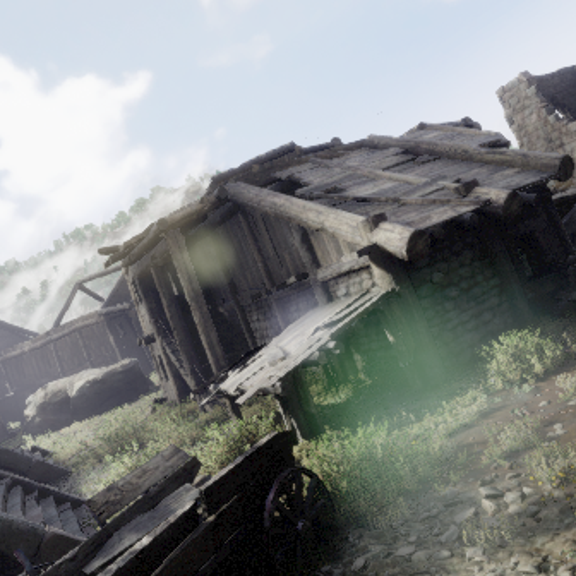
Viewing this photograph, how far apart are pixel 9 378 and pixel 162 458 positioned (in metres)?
36.2

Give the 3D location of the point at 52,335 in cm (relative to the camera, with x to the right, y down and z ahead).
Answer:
(-1627, 323, 3655)

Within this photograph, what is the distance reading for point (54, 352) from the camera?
1435 inches

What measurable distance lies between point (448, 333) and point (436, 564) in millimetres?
6236

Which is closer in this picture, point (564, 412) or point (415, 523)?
point (415, 523)

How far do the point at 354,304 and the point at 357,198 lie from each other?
2.42m

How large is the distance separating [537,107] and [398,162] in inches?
692

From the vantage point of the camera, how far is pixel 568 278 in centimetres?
1233

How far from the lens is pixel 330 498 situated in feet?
19.8

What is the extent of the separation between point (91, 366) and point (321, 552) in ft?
109

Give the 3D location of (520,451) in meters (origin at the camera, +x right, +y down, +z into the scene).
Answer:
(2.53, 1.80, 6.24)

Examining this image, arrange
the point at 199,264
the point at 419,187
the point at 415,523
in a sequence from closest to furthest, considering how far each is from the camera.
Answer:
the point at 415,523 < the point at 419,187 < the point at 199,264

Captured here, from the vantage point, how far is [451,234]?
1114cm

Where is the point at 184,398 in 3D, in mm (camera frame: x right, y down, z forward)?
(-3424, 3590, 17633)

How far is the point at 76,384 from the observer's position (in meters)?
26.1

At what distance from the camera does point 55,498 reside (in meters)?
10.4

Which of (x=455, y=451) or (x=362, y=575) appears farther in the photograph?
(x=455, y=451)

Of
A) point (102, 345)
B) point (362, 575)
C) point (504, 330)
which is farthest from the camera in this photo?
point (102, 345)

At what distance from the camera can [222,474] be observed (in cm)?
517

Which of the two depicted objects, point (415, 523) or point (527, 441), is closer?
point (415, 523)

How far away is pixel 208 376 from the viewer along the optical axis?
1822cm

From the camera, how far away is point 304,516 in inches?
222

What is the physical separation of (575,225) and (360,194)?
11.6 metres
